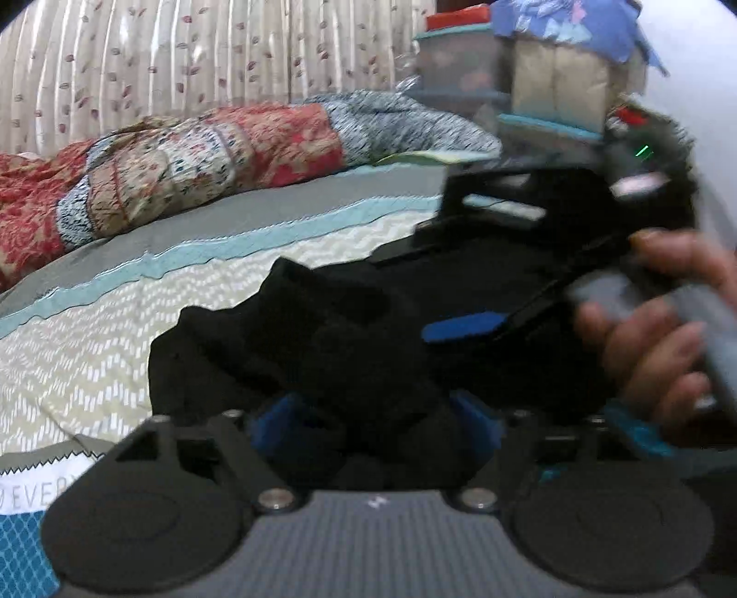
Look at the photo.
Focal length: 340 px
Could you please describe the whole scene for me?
A gripper with dark, rounded parts is at the bottom of the view, in front of a bed with dark fabric lying on it. On the right, a person's hand holds a grey handle beside another dark device. Behind them are patterned bedding, a light patterned curtain and some stacked storage containers.

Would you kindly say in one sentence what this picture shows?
The picture shows a close view of a gripper over a bed with dark cloth on it, with a hand holding a grey handle on the right.

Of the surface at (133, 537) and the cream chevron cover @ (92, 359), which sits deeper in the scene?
The cream chevron cover @ (92, 359).

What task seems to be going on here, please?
Handling dark cloth on a bed

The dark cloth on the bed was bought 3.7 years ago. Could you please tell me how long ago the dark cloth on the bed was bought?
3.7 years ago

